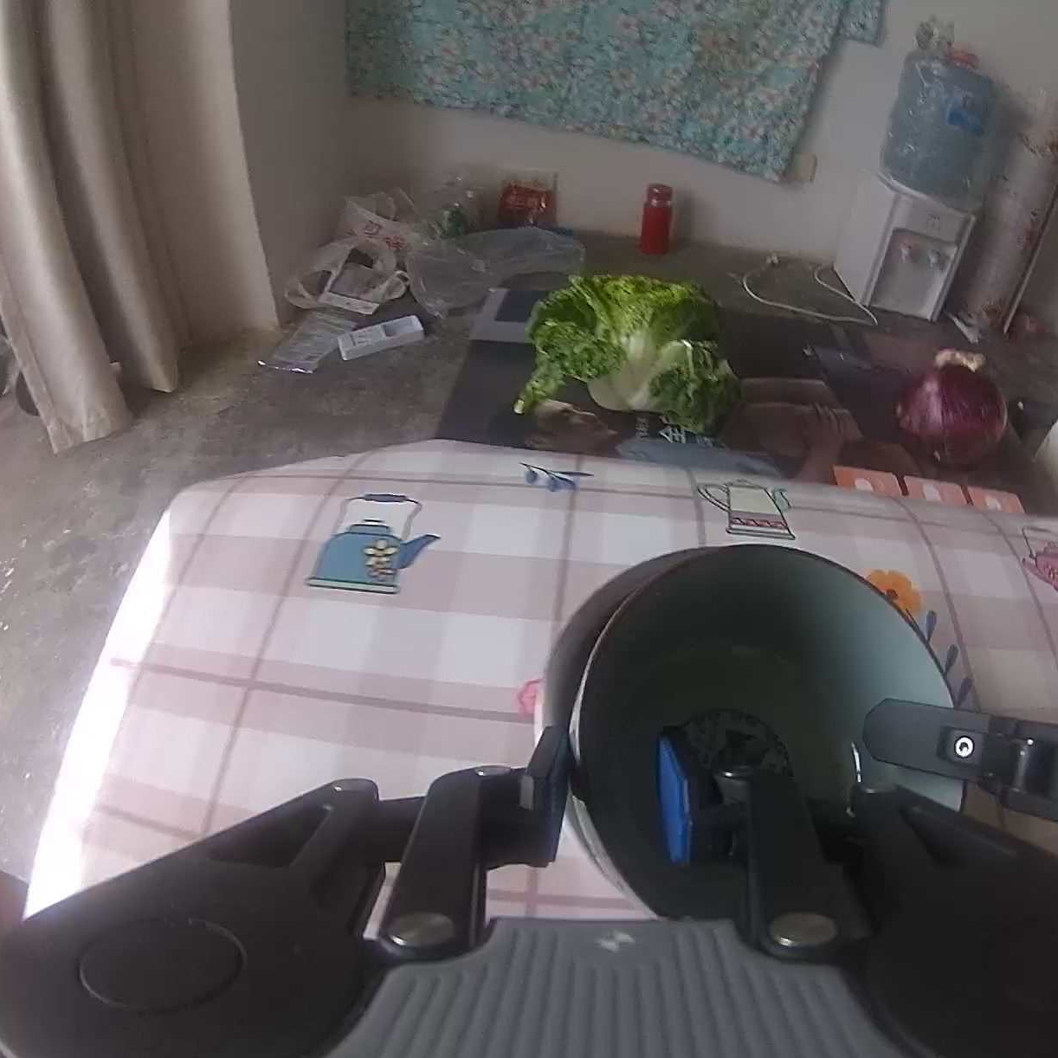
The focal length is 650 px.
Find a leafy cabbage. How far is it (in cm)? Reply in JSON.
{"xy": [639, 338], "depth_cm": 43.5}
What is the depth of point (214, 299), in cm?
120.6
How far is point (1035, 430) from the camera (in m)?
0.699
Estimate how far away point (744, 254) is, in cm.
167.9
